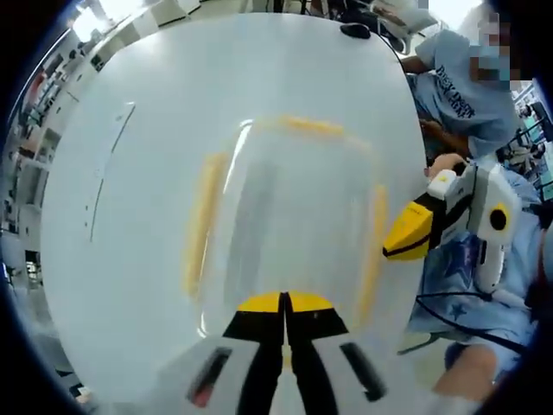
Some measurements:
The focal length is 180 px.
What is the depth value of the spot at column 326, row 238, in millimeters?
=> 200 millimeters
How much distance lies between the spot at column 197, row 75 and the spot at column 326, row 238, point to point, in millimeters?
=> 355 millimeters
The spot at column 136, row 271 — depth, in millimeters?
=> 188 millimeters
